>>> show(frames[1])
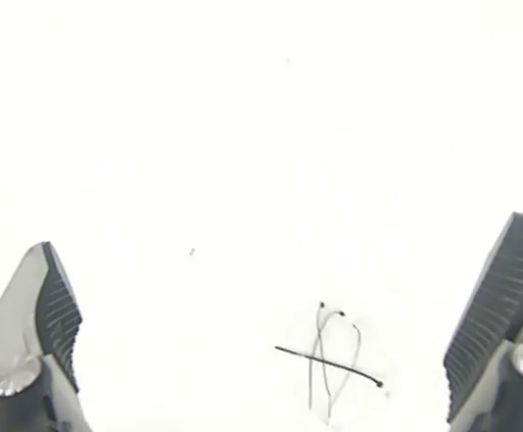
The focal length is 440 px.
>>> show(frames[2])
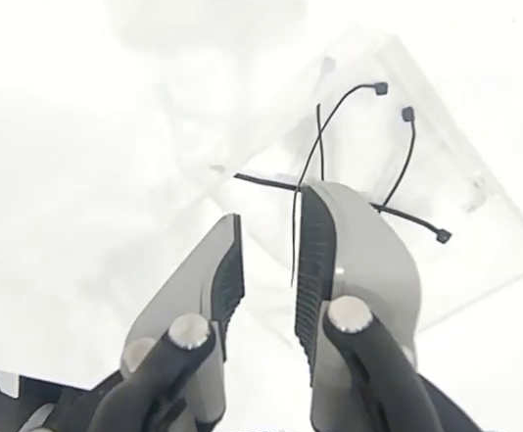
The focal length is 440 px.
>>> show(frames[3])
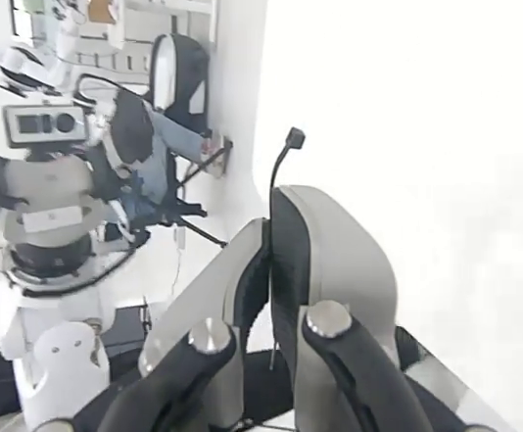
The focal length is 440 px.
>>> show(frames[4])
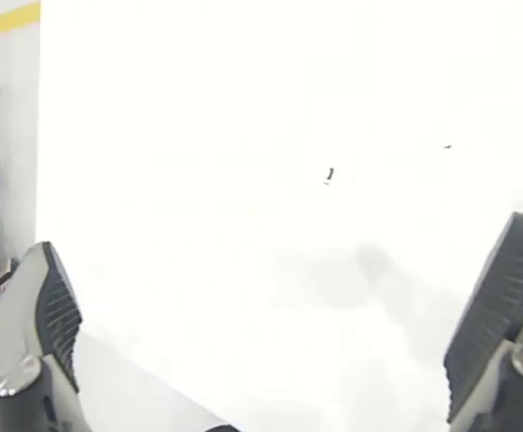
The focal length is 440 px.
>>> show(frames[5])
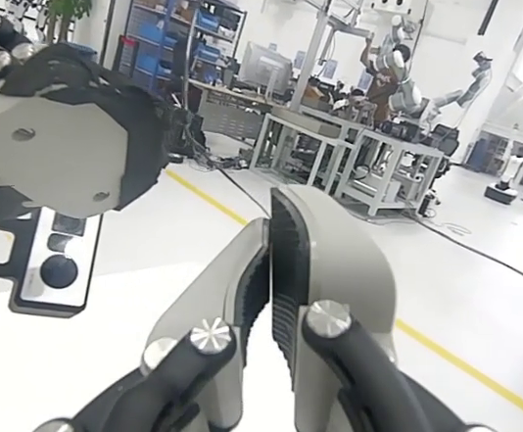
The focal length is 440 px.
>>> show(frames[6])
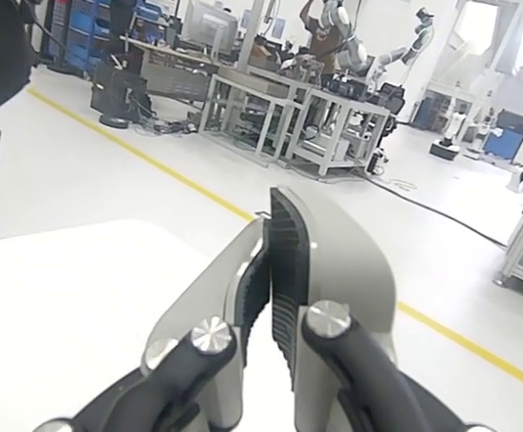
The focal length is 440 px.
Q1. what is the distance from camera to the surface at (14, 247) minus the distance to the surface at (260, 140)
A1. -3.588m, approximately.

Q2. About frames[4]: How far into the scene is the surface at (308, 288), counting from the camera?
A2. 0.300m from the camera.

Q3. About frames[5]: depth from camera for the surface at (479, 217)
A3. Roughly 5.448m from the viewpoint.

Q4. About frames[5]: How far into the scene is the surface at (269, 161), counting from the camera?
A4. About 4.806m.

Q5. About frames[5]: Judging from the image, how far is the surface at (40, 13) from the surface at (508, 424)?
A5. Close to 6.315m.

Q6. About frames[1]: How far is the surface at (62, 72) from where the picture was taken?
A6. 0.492m, roughly.

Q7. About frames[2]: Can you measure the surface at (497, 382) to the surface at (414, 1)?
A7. Best guess: 0.189m.

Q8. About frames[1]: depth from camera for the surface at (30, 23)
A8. Estimated at 0.510m.

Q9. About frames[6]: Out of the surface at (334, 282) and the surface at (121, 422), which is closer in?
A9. It's the surface at (121, 422).

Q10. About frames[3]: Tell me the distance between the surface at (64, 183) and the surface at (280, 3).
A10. Roughly 0.372m in a straight line.

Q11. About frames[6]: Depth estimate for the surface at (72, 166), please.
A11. That's 2.760m.

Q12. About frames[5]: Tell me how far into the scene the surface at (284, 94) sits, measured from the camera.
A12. Around 4.713m.

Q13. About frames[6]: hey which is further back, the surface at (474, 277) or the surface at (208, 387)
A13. My answer is the surface at (474, 277).

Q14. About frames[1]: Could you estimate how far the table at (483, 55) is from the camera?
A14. Roughly 0.364m.

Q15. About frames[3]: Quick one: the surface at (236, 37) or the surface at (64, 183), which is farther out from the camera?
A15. The more distant is the surface at (236, 37).

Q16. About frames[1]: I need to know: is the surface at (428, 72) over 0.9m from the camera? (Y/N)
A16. N.

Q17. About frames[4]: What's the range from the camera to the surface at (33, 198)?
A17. 2.308m from the camera.

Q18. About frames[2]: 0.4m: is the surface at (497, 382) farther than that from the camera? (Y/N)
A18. N.

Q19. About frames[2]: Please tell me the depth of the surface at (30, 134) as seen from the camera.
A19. Roughly 0.170m.

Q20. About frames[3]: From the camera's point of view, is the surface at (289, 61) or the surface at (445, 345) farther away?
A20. My answer is the surface at (289, 61).

